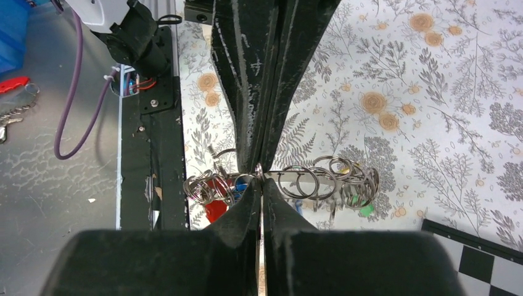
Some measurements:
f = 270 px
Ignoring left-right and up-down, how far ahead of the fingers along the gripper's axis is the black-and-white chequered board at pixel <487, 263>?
Close to 2.3 cm.
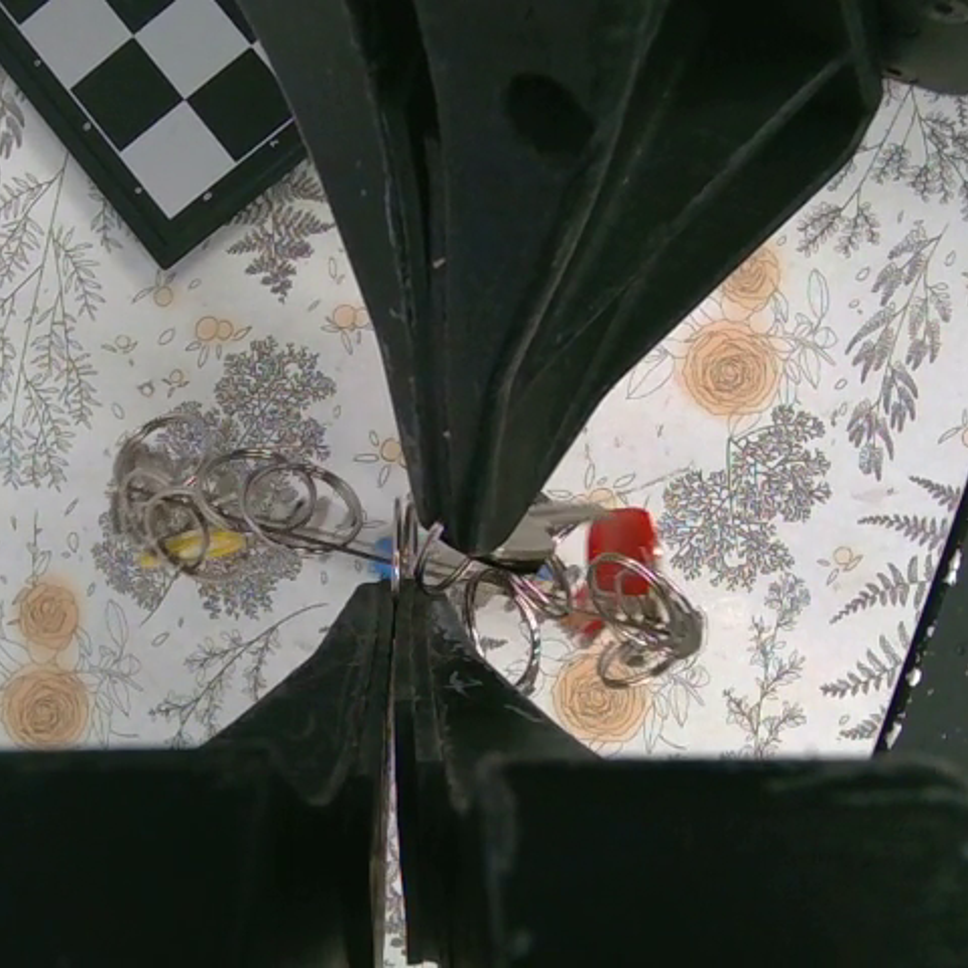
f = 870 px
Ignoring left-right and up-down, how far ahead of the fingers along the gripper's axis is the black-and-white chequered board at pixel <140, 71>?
Close to 28.4 cm.
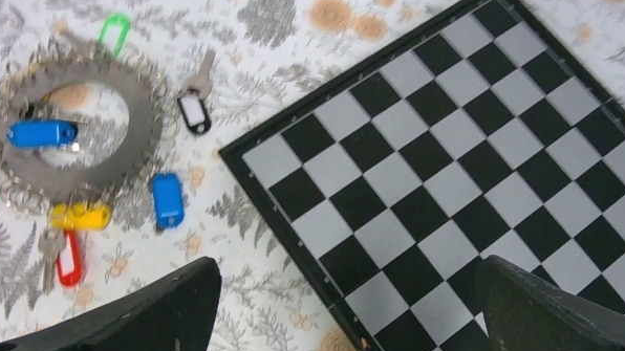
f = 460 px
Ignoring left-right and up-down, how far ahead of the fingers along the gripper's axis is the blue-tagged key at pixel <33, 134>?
Close to 21.0 cm.
